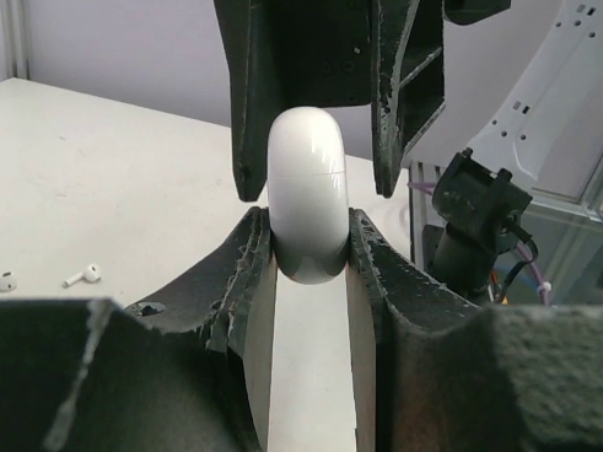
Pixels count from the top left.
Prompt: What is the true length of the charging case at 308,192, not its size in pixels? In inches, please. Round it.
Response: 2 inches

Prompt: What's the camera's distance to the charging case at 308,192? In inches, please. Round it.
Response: 5 inches

